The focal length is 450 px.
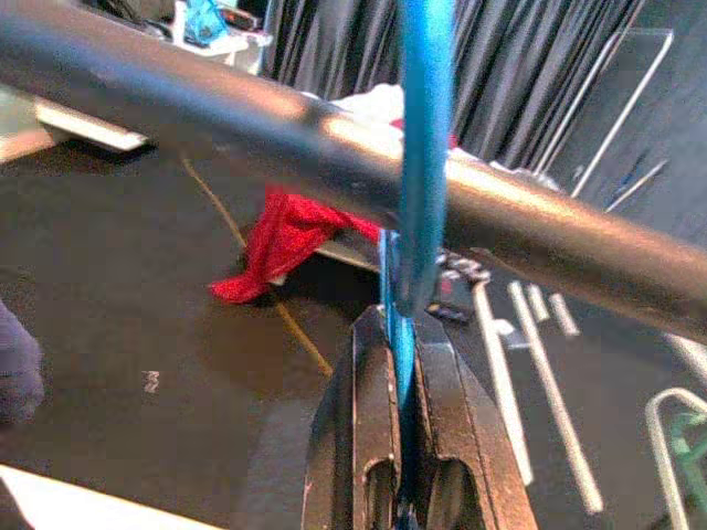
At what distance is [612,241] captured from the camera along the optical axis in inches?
3.27

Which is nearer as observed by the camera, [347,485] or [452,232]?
[347,485]

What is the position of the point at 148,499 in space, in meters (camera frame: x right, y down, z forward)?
(-0.371, 0.439, 0.821)

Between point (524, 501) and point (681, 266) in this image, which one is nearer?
point (524, 501)

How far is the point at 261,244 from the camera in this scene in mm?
1205

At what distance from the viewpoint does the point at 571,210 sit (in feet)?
0.276

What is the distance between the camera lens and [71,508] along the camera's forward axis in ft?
2.551

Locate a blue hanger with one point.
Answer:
(421, 166)

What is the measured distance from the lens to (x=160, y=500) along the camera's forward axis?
825 millimetres

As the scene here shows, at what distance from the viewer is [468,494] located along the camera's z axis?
64 millimetres

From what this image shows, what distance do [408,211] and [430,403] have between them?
0.031m

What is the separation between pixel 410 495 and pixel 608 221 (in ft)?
0.200

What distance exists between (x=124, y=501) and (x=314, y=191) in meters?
0.939

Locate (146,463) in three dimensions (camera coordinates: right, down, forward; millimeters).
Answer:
(-395, 392, 864)

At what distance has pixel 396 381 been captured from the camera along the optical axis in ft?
0.248

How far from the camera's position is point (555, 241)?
0.272 ft
